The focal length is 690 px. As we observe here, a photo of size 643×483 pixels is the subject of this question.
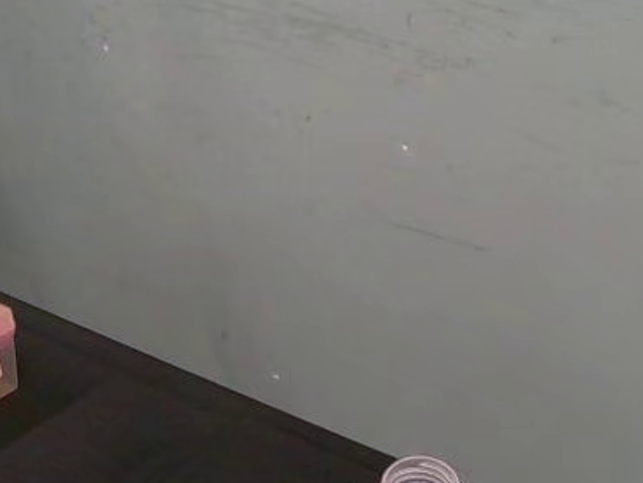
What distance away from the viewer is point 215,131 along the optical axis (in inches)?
31.62

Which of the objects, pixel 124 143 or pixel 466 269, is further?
pixel 124 143

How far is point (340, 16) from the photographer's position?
68.4 cm

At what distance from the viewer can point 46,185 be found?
0.963 m

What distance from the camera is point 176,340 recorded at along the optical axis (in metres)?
0.971

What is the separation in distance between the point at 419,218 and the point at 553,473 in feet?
1.128

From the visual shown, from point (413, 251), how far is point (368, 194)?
79 millimetres

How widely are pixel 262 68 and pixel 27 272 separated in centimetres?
54.0

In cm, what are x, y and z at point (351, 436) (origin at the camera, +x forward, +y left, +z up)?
(89.8, -4.0, -25.9)

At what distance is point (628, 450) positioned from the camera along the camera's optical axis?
0.714 metres

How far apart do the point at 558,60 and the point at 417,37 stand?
13.5cm

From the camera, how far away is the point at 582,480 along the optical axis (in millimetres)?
756

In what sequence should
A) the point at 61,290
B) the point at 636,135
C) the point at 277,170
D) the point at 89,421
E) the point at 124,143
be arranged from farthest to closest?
the point at 61,290 → the point at 124,143 → the point at 277,170 → the point at 636,135 → the point at 89,421

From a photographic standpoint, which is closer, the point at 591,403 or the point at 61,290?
the point at 591,403

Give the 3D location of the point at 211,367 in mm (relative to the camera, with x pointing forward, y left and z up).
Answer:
(959, 150, -174)

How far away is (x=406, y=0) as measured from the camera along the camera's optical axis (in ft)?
2.123

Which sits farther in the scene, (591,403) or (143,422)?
(591,403)

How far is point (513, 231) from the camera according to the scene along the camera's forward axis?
0.680 m

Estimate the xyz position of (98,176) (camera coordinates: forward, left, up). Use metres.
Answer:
(0.913, 0.283, 0.082)

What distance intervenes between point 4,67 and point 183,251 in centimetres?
32.2

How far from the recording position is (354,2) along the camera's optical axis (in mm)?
672

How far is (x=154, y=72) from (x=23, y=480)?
0.554m

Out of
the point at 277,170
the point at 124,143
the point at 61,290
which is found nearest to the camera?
the point at 277,170
